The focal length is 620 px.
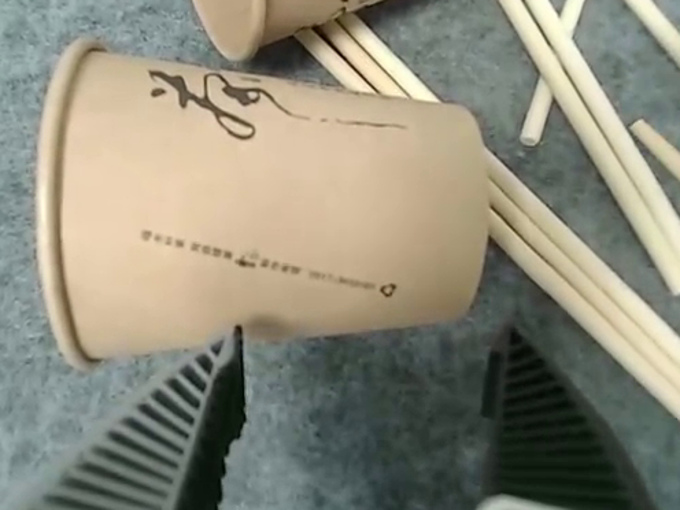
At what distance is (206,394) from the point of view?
9.8 cm

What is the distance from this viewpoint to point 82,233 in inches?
4.39

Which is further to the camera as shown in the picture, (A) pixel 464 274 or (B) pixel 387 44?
(B) pixel 387 44

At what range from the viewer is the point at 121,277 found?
11.6 cm

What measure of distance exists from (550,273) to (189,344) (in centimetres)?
10.1

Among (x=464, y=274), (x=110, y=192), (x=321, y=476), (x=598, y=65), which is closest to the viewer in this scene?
(x=110, y=192)

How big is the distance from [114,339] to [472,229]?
7.8 centimetres

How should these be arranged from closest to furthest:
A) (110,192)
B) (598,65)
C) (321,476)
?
1. (110,192)
2. (321,476)
3. (598,65)

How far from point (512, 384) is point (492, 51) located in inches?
5.07

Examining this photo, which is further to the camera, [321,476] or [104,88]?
[321,476]

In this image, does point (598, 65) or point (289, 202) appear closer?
point (289, 202)

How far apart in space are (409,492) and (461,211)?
7.7 centimetres

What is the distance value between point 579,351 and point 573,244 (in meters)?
0.029

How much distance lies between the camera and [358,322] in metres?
0.137

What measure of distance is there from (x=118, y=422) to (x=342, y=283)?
0.053 metres

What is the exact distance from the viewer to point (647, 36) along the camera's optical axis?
0.652 ft

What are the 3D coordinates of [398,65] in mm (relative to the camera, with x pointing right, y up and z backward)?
(18, 58, -190)

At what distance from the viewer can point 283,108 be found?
126mm

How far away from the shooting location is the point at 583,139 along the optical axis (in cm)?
18.6

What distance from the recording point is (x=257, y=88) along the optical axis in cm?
12.8

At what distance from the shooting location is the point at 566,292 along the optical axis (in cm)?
17.4

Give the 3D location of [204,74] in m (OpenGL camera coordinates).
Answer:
(-0.029, 0.038, -0.129)

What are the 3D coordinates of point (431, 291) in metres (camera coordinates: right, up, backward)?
(0.019, -0.008, -0.134)
